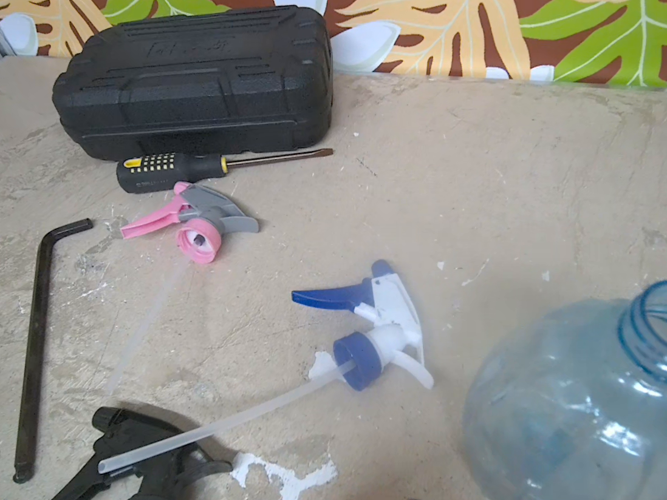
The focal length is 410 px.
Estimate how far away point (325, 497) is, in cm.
22.4
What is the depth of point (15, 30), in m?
0.578
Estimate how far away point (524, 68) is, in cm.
43.9
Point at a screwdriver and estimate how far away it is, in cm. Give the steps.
Location: (152, 172)
Endpoints: (117, 176), (332, 154)
Apparent span = sqrt((332 - 117)**2 + (176 - 154)**2) = 216 px
Actual span ~ 19.0 cm
Depth = focal length * actual span / apparent span = 410 * 19.0 / 216 = 36.1 cm
